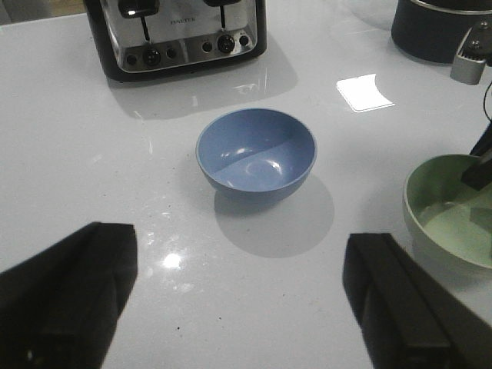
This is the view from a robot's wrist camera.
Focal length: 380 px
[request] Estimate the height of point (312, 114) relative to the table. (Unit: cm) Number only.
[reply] 0.0
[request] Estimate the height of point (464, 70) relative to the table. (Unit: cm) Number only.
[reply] 14.7
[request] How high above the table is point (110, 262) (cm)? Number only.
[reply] 26.5
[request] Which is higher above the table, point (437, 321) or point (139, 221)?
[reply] point (437, 321)
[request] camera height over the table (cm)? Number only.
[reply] 34.4
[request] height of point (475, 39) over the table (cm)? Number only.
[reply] 16.6
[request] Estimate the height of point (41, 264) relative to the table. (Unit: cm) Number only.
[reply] 27.2
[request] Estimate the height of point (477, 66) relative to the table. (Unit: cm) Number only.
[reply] 15.4
